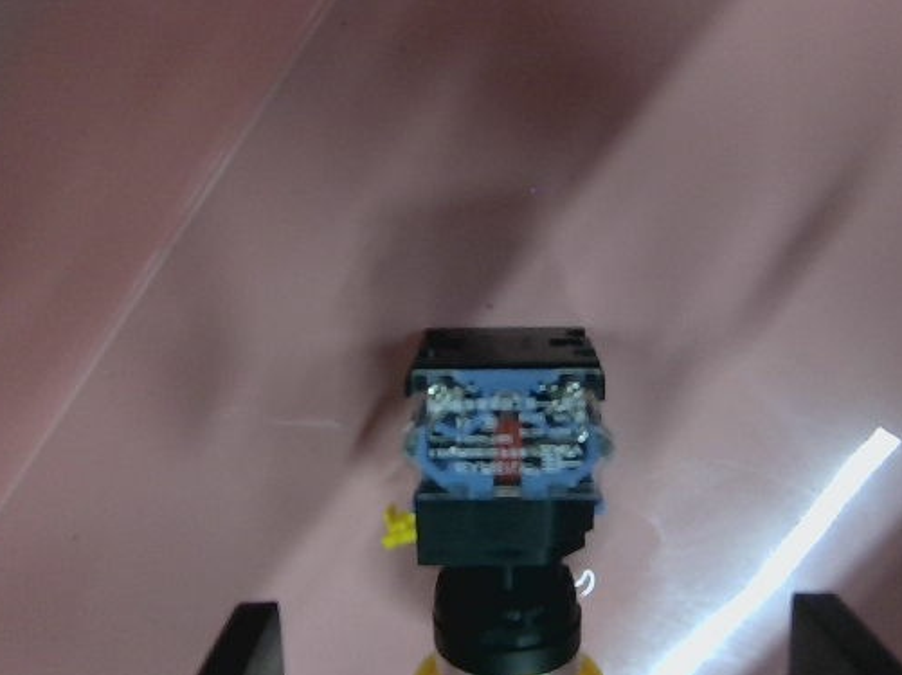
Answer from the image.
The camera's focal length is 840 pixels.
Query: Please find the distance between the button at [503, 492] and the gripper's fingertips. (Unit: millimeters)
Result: 30 mm
